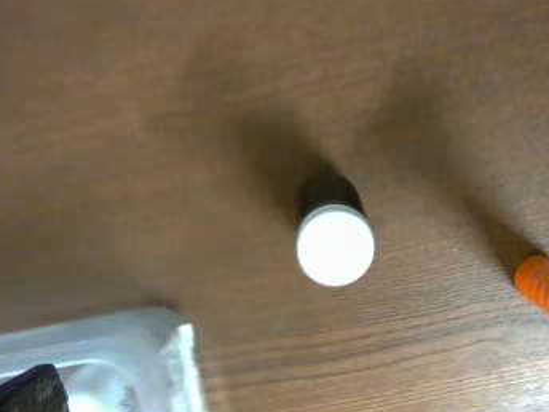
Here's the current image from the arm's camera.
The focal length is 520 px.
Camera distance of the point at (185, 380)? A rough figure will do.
around 29 centimetres
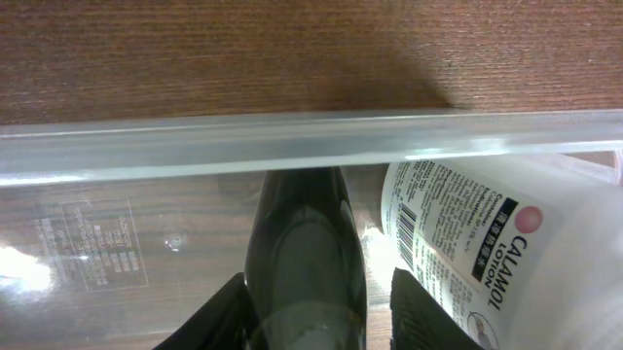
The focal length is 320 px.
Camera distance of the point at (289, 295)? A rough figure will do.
around 8 centimetres
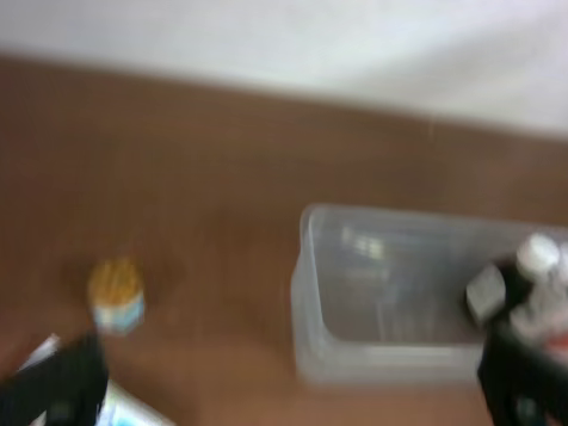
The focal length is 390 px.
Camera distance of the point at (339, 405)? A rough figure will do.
around 33 centimetres
